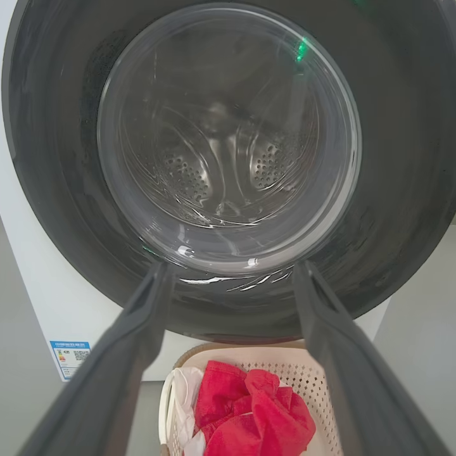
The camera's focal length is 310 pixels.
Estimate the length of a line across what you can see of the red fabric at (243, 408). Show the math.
Physical size ≈ 17.8 cm
Opposite edges: (195, 408), (307, 408)
Size in the image = 307 - 195 = 112 px
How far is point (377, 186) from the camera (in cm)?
38.1
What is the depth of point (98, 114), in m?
0.376
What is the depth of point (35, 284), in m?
0.489
